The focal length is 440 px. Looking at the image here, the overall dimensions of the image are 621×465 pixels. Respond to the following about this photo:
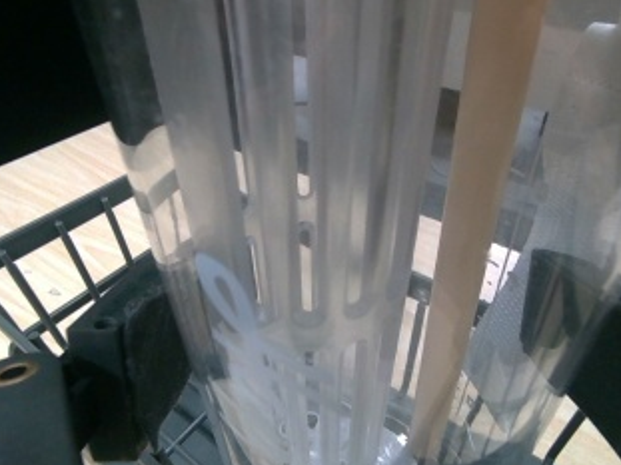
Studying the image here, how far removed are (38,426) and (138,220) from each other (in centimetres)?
30.0

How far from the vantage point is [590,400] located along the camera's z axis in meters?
0.07

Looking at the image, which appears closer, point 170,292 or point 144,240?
point 170,292

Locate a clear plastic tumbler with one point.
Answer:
(304, 244)

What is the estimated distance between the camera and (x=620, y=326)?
0.225 ft

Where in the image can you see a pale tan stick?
[474, 236]

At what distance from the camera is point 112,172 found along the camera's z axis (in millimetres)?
389

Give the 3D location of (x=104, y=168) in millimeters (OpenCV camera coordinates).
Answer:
(-184, -57, 395)

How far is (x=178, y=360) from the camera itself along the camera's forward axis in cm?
8.2

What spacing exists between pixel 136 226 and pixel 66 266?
0.05 metres

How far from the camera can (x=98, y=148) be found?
16.72 inches

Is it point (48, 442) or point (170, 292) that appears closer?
point (48, 442)

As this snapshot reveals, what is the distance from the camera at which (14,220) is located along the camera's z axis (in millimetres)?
338

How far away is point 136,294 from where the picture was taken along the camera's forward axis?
7.3 cm

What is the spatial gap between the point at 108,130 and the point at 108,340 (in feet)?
1.46

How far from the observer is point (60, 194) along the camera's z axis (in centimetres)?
36.4

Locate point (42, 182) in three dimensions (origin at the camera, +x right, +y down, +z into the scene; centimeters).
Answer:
(-22.9, -4.3, 37.9)

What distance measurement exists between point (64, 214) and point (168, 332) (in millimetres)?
114
